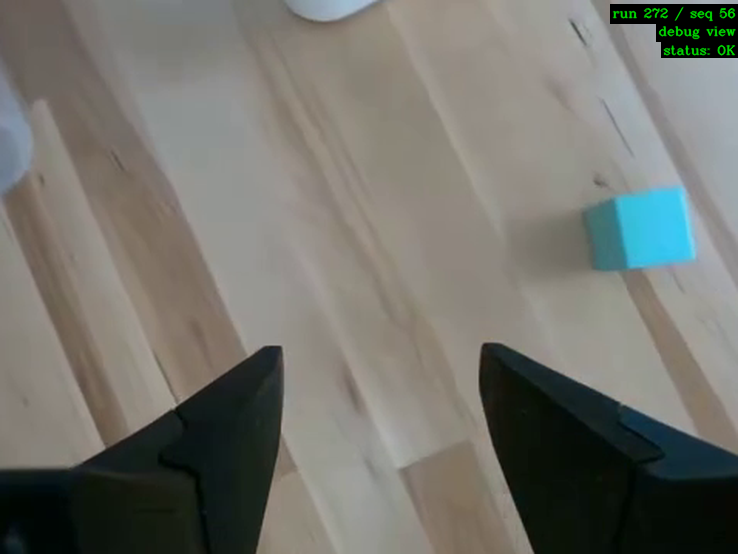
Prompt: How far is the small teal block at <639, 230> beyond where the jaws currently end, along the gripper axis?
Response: Estimated 10.4 cm.

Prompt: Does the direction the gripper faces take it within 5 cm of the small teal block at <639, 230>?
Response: no

